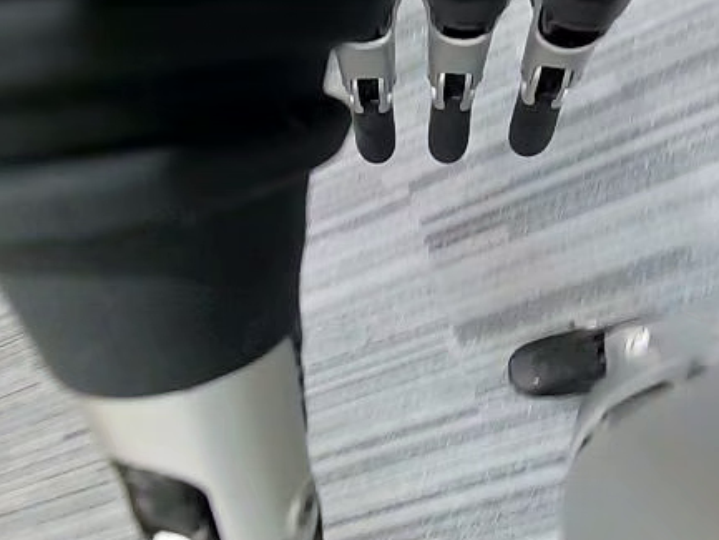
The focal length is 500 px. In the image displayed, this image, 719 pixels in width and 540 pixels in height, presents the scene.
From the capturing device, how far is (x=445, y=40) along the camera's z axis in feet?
0.481

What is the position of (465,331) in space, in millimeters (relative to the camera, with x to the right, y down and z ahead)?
(128, 74, 598)

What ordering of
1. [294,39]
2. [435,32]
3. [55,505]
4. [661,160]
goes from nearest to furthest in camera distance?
[294,39]
[435,32]
[661,160]
[55,505]

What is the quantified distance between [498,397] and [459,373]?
53 millimetres

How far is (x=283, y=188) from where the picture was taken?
70 mm

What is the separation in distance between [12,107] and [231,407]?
4.7 centimetres

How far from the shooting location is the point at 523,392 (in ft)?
1.847

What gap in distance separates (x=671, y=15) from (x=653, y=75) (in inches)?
3.08

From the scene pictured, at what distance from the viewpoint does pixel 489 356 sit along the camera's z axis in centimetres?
58.4

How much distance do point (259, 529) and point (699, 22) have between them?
2.322ft

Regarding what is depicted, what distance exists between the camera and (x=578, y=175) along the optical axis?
1.882ft

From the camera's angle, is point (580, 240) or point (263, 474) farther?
point (580, 240)

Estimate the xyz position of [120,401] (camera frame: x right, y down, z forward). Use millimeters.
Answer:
(-34, 19, 76)

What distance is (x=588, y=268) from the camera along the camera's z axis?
556mm

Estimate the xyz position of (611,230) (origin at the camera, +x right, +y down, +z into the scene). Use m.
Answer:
(0.289, -0.046, 0.553)

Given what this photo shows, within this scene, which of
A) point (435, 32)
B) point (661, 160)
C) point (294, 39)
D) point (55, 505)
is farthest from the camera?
point (55, 505)

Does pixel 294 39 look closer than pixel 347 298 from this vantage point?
Yes

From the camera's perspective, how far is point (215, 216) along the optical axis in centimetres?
6.6

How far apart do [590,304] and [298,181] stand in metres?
0.552

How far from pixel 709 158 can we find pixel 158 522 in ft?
2.088

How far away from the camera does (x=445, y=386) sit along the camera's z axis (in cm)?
59.9

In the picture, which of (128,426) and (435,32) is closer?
(128,426)

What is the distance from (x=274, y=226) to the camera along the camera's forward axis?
0.072 metres
